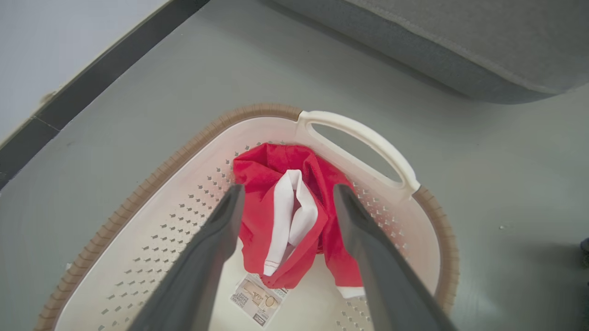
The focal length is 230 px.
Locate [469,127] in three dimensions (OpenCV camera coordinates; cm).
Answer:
(28.7, -5.3, 36.5)

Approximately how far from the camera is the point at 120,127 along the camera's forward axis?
37.6cm

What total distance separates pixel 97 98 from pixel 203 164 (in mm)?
348

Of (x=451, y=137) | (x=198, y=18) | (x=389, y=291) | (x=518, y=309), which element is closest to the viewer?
(x=389, y=291)

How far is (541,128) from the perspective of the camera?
370 millimetres

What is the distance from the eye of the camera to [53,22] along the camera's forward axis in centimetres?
28.8

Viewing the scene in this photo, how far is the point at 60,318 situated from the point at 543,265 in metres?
0.539

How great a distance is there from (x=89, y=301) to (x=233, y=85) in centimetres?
35.6

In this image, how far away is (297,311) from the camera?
26.5 cm

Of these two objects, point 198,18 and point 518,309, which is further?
point 198,18

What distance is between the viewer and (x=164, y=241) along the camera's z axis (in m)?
0.237

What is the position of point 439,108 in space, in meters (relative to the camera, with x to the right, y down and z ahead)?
(0.247, -0.087, 0.382)

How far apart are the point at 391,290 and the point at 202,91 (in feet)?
1.416

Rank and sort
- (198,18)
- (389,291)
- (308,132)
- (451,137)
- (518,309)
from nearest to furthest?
(389,291), (308,132), (518,309), (451,137), (198,18)

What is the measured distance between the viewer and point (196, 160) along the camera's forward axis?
0.208m

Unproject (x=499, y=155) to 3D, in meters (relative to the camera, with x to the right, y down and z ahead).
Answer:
(0.322, -0.006, 0.344)

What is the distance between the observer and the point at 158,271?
254 mm

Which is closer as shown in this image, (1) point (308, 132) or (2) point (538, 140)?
(1) point (308, 132)

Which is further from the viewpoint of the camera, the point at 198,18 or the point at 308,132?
the point at 198,18

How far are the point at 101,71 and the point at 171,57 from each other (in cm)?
12.1

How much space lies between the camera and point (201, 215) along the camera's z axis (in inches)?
10.66

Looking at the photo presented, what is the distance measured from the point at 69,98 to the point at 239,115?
1.250ft

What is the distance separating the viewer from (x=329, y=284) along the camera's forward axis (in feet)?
0.868
